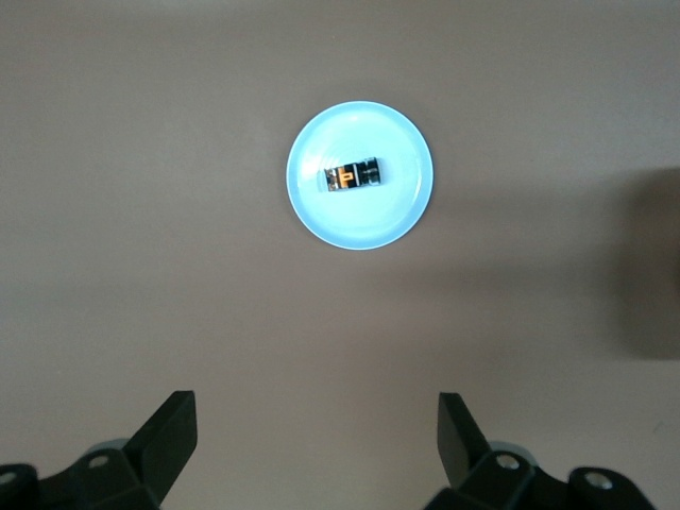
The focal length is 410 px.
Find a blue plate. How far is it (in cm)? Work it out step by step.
Location: (367, 217)
Endpoints: (360, 101), (360, 249)
Size in pixels = 249 - 101 = 148 px
Real size ≈ 18.6 cm
Depth = focal length * real size / size in pixels = 410 * 18.6 / 148 = 51.5 cm
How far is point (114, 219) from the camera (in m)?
0.575
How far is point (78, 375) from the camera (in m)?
0.625
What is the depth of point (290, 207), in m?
0.556
